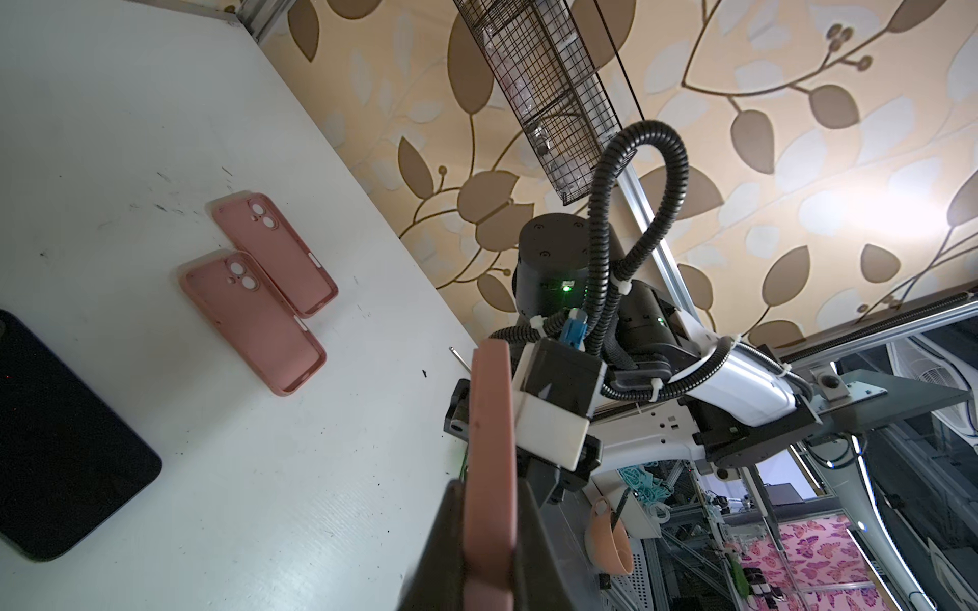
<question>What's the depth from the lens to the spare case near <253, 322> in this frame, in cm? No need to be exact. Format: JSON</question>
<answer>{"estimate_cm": 37}</answer>
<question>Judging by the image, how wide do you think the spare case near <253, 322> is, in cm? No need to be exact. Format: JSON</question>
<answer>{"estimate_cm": 7}</answer>
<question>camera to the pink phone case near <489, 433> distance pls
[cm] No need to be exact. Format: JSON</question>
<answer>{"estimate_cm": 8}</answer>
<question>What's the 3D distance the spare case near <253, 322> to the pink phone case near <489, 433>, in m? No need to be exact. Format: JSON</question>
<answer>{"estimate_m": 0.38}</answer>
